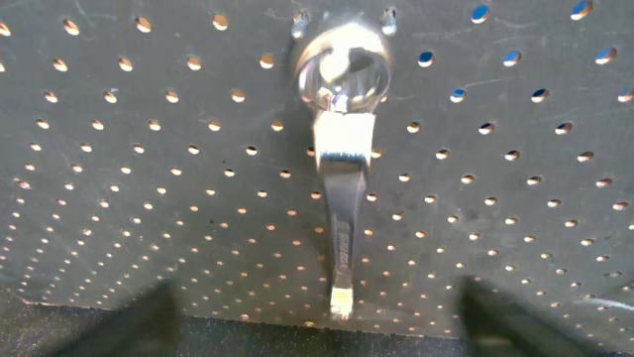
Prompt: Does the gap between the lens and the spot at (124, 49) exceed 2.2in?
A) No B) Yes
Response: B

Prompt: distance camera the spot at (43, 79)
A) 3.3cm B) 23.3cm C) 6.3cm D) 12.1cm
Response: D

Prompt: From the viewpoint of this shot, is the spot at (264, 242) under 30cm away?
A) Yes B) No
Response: A

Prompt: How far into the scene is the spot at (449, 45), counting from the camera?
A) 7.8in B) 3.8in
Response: B

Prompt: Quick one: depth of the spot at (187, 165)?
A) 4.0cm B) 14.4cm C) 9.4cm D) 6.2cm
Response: B

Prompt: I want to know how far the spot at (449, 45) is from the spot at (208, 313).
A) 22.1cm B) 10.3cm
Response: B

